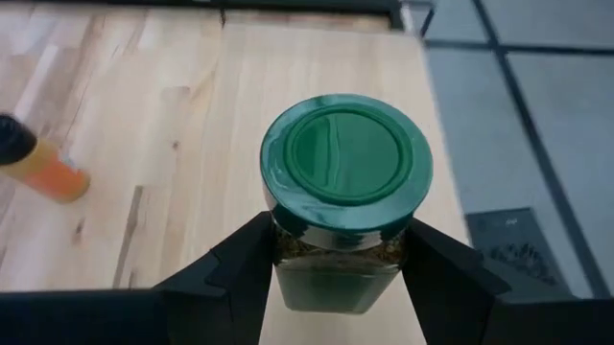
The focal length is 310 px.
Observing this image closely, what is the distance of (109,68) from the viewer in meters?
0.46

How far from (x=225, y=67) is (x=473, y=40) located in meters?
1.89

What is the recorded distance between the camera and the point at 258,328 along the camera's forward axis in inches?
3.26

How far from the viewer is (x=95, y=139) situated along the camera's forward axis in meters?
0.40

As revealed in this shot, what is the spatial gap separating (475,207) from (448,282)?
1.37 metres

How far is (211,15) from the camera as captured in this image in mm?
524

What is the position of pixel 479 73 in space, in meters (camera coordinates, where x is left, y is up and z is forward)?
(-0.899, 0.535, 1.620)

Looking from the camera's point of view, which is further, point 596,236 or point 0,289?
point 596,236

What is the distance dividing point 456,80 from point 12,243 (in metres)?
1.75

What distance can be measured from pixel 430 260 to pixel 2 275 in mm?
434

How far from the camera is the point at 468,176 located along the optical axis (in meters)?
1.33

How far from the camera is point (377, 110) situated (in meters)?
0.09

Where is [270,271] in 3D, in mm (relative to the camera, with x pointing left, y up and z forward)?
(12, -29, 94)

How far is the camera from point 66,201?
1.176 ft

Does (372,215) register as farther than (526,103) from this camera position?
No

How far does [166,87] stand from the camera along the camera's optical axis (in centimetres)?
44.8

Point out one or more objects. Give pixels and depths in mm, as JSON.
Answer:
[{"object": "green lid", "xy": [335, 246], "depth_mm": 78}, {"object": "green-lidded spice jar", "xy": [338, 164], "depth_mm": 78}]

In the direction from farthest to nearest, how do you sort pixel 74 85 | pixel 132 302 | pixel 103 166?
pixel 74 85 > pixel 103 166 > pixel 132 302
